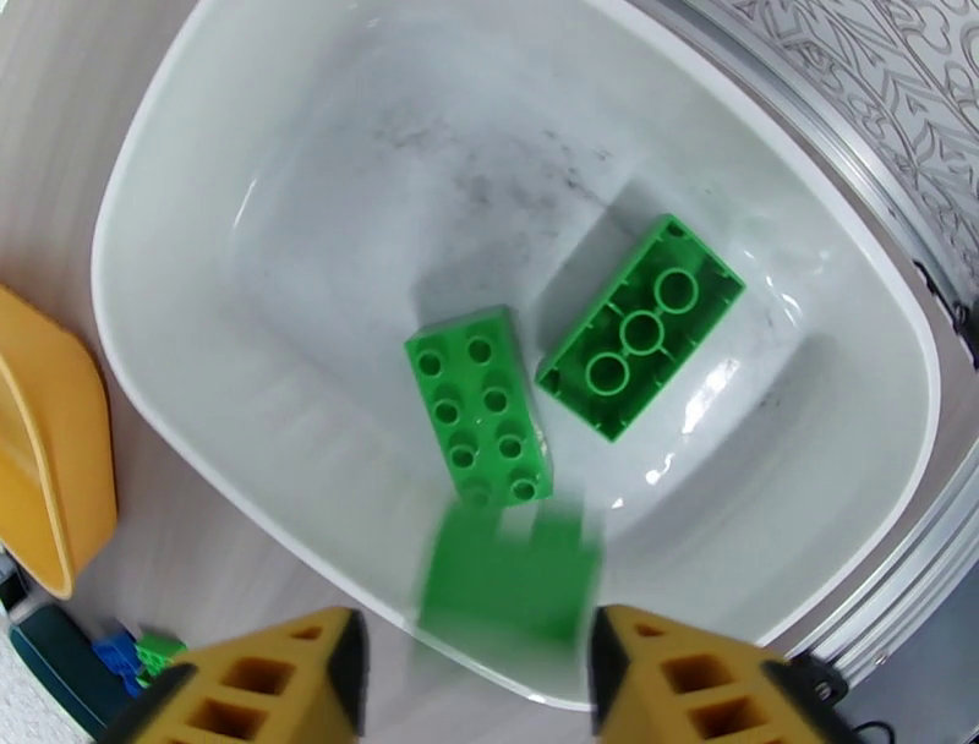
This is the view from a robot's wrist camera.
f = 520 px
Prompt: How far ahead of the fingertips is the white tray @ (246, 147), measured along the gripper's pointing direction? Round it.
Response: 0.12 m.

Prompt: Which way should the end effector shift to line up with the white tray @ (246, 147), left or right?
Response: Left.

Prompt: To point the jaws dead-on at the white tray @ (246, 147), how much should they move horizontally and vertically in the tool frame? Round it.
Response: Left: 0.09 m / up: 0.09 m.

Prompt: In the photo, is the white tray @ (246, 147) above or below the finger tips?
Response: Above.

